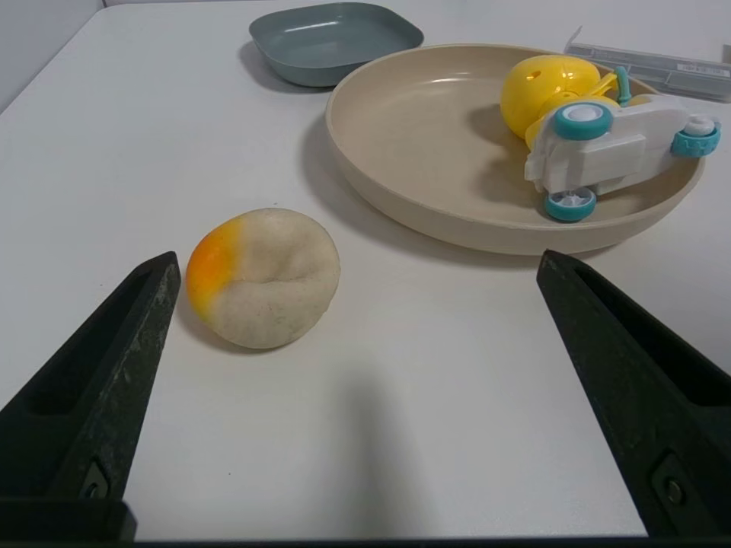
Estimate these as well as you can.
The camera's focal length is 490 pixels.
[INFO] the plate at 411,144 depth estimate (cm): 32.6
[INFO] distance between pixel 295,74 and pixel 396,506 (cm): 31.3
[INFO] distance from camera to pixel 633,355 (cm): 9.0
